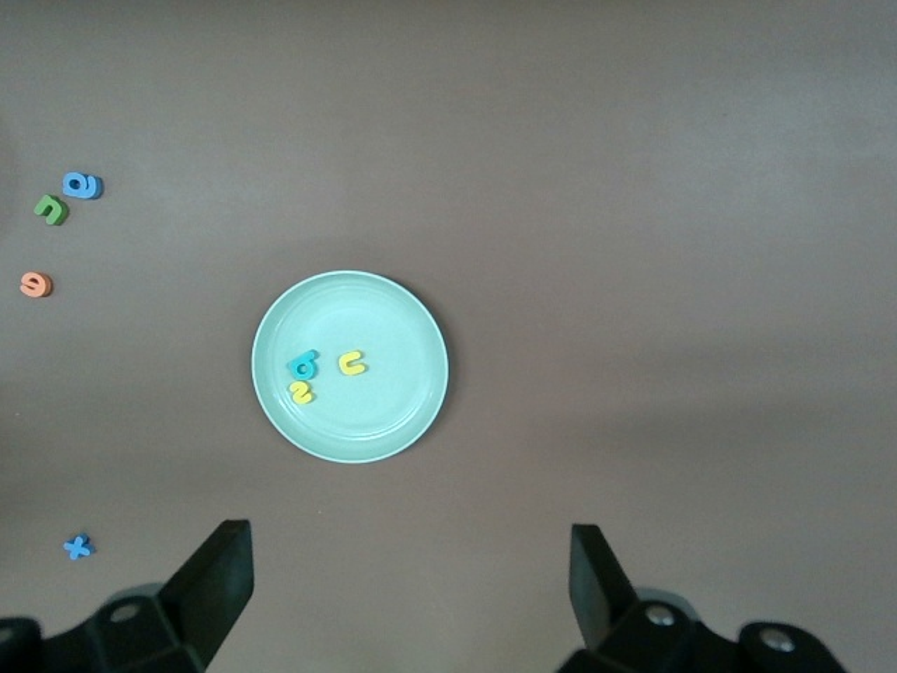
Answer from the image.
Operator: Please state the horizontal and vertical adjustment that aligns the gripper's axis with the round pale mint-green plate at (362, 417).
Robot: 0.080 m left, then 0.071 m down.
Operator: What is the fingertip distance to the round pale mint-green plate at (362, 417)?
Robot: 0.420 m.
